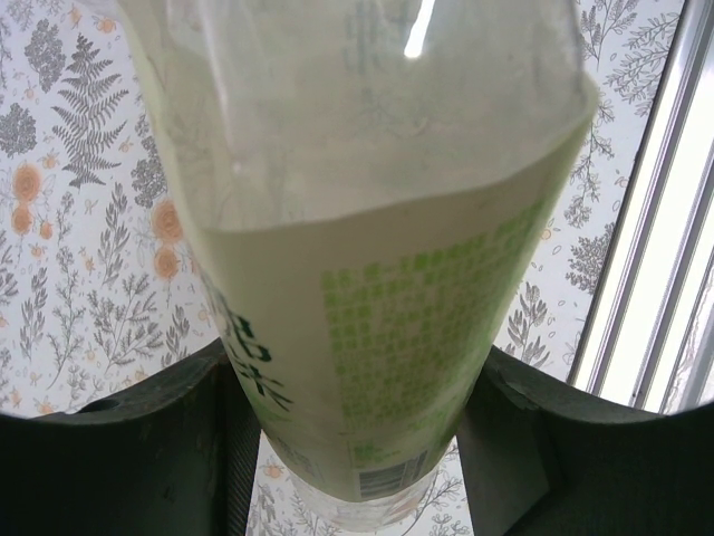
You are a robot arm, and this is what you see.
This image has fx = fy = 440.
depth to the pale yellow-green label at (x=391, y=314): 6.3 centimetres
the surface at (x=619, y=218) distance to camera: 31.6 centimetres
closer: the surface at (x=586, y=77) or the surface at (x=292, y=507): the surface at (x=586, y=77)
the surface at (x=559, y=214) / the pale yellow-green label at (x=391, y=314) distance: 30.6 centimetres
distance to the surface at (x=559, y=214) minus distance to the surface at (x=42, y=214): -14.9 centimetres
